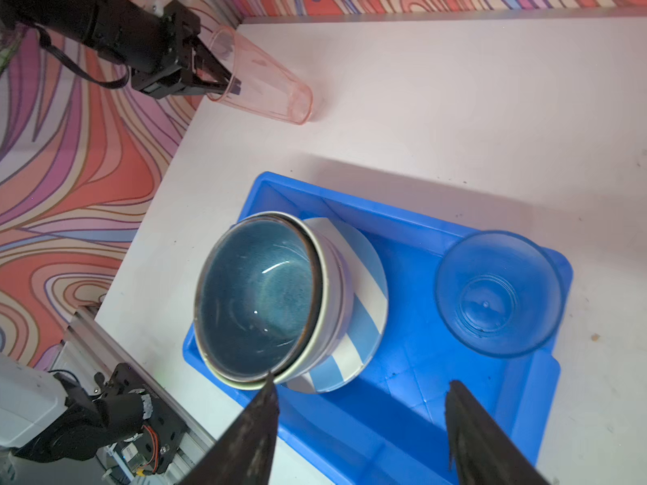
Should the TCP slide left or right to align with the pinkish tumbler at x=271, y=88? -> left
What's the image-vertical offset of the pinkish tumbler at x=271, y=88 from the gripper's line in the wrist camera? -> 95 millimetres up
